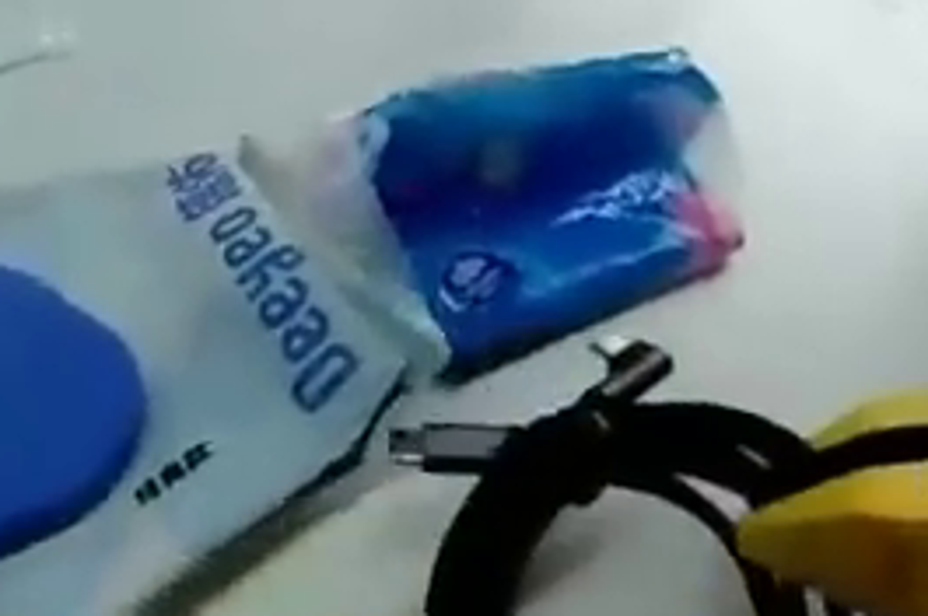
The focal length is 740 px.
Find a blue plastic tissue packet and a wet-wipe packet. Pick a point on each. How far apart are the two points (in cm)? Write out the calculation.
Blue plastic tissue packet: pixel (544, 201), depth ~ 21.7 cm
Wet-wipe packet: pixel (271, 376), depth ~ 15.9 cm
Difference in the image plane ~ 8.1 cm
Depth difference = 21.7 - 15.9 = 5.8 cm
Distance = sqrt(difference in the image plane**2 + depth difference**2) = sqrt(8.1**2 + 5.8**2) = 10.0 cm
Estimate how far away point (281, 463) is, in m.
0.148
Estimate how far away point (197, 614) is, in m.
0.132
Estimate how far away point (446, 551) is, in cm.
13.0
